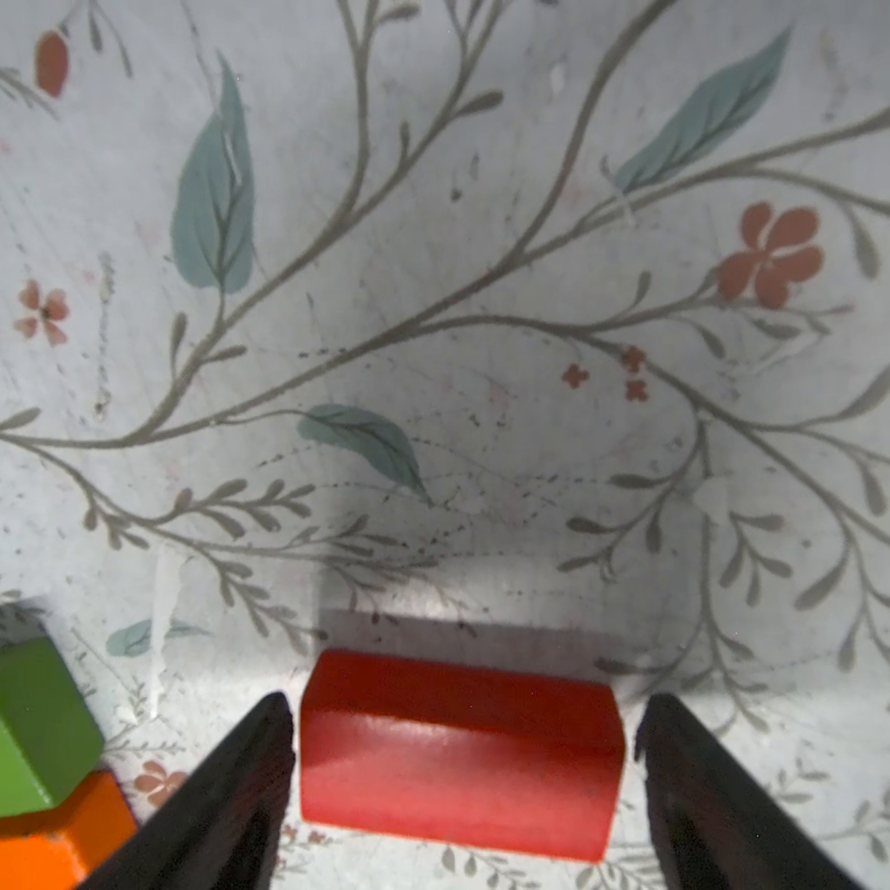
**Question:** Need the red block at pixel (439, 752)'s length.
**Answer:** 5.8 cm.

